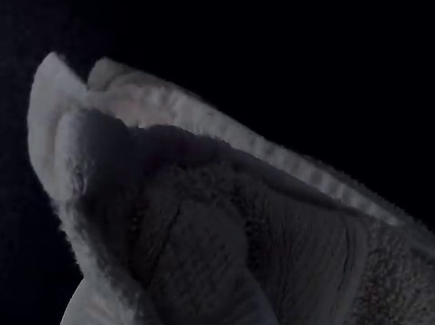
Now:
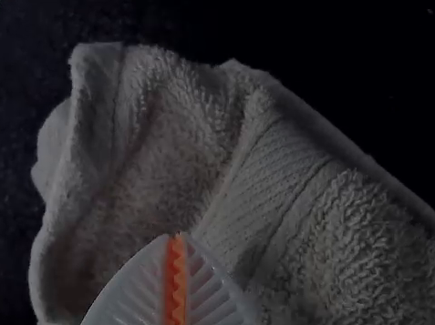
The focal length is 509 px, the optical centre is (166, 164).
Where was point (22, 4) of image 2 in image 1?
out of view
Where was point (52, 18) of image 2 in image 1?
[5, 17]
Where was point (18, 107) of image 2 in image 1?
out of view
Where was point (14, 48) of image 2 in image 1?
out of view
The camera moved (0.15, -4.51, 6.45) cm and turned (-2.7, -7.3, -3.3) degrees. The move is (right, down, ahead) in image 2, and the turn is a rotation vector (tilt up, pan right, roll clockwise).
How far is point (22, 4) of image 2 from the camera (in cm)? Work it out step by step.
Same point in image 1: out of view, so can't triangulate
Depth: about 34.7 cm
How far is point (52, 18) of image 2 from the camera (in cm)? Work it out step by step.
Same point in image 1: (5, 17)
Lens distortion: too large to triangulate
Depth: about 30.9 cm
